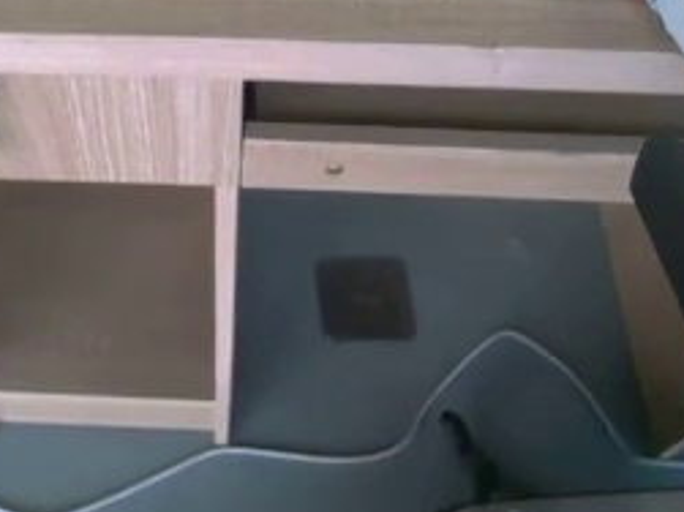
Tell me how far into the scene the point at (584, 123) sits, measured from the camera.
It's about 21.6 inches away.
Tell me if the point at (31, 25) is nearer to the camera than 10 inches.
no
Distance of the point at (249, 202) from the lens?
It's roughly 47.0 inches from the lens.
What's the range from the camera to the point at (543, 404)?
Depth: 43.7 inches.
